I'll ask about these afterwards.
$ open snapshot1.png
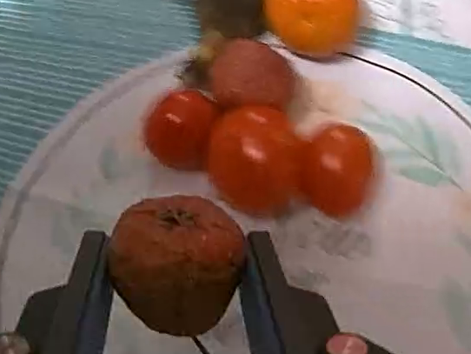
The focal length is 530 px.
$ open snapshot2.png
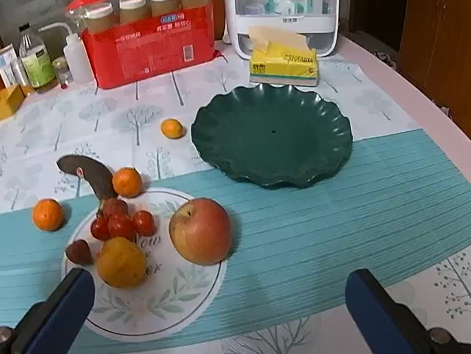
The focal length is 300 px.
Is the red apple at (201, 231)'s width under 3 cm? No.
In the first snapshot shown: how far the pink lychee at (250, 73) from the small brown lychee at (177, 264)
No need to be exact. Between the pink lychee at (250, 73) and the small brown lychee at (177, 264), the distance is 9 cm.
